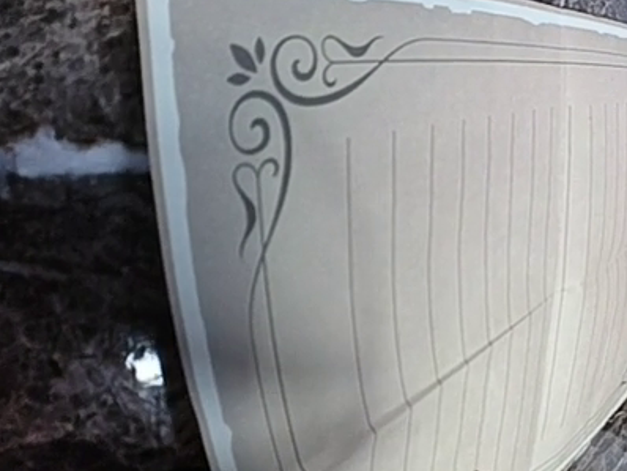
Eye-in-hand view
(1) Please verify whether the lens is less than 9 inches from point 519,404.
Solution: yes
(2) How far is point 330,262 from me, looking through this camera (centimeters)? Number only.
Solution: 9.9
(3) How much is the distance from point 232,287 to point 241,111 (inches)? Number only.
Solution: 1.1
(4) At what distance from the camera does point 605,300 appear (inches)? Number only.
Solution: 7.8
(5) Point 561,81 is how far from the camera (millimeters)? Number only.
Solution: 145
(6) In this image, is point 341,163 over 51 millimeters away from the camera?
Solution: yes
